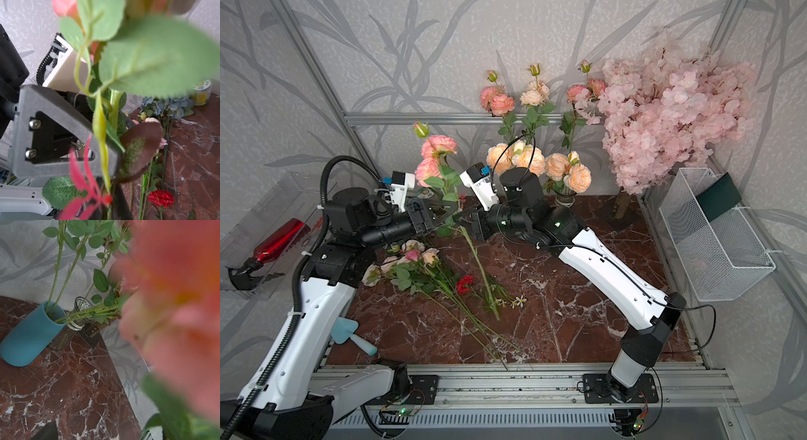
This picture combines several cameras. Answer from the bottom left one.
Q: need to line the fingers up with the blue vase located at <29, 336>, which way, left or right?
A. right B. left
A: B.
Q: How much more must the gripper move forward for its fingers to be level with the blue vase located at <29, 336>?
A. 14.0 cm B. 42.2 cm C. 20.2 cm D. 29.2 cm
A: D.
